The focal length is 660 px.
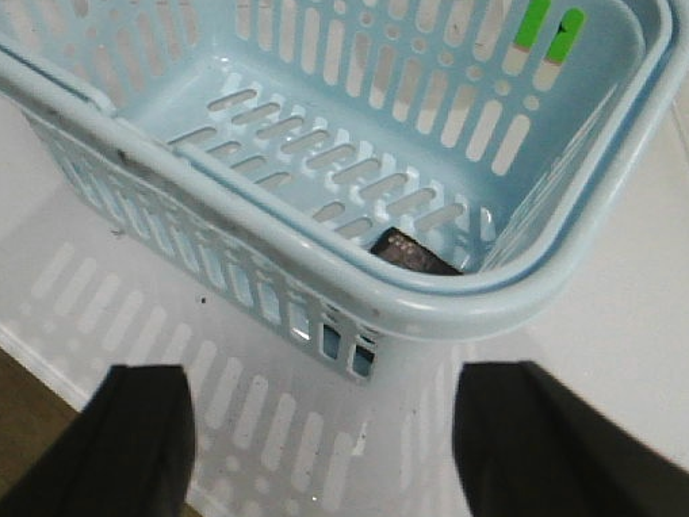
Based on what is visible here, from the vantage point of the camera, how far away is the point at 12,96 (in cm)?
25.8

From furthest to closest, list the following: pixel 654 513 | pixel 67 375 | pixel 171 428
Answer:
pixel 67 375 > pixel 171 428 > pixel 654 513

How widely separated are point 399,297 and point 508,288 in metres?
0.036

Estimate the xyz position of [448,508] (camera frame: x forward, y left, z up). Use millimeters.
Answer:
(366, -55, -133)

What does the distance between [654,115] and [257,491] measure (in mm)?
262

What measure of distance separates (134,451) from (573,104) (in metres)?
0.328

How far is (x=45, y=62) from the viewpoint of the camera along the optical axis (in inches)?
10.06

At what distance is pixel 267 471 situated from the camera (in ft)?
1.198

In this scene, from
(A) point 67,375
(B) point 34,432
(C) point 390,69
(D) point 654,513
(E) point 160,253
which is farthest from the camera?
(B) point 34,432

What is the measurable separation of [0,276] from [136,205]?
121mm

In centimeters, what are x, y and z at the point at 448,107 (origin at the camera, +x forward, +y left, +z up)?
(41.8, -6.5, 9.4)

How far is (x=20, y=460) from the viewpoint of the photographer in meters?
1.112

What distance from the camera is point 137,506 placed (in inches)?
3.14

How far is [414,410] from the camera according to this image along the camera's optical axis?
0.390 meters

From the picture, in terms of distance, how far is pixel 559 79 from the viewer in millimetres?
361

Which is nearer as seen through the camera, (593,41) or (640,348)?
(593,41)

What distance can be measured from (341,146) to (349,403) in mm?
180

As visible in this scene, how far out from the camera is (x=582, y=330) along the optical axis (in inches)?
16.74

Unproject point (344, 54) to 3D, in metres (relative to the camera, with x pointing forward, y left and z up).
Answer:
(0.435, 0.000, 0.134)

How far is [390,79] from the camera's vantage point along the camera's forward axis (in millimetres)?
431

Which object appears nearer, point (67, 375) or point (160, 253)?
point (67, 375)

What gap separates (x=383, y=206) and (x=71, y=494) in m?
0.373

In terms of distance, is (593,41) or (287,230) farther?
(593,41)
